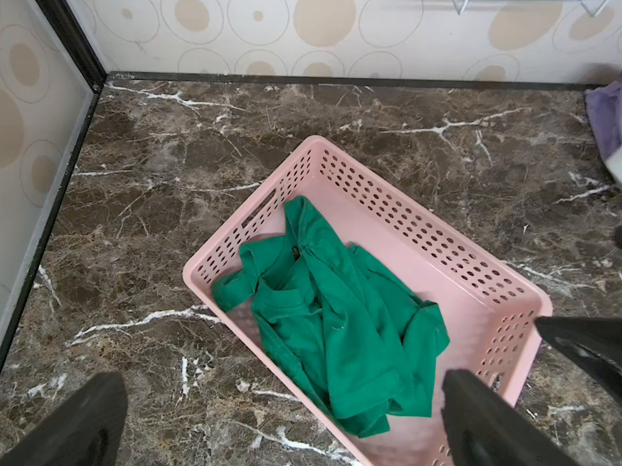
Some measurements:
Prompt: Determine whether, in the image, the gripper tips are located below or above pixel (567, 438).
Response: Above

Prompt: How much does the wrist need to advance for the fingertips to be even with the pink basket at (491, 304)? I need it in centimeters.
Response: 26.6 cm

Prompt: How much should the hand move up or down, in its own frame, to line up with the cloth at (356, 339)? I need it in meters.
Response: Down: 0.209 m

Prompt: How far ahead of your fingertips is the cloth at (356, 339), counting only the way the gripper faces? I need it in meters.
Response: 0.201 m

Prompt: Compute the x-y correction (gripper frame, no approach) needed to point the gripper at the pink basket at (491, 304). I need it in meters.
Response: Right: 0.273 m; down: 0.222 m

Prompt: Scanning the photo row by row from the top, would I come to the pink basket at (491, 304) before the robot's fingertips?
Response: Yes

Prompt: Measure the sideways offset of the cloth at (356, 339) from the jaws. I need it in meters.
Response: Right: 0.083 m

